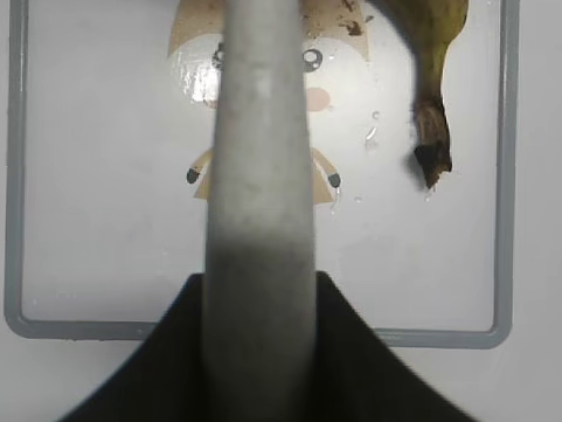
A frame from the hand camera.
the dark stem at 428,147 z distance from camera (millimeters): 241
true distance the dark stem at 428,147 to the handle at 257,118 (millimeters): 170
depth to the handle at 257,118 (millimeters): 85
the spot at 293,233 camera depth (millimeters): 86
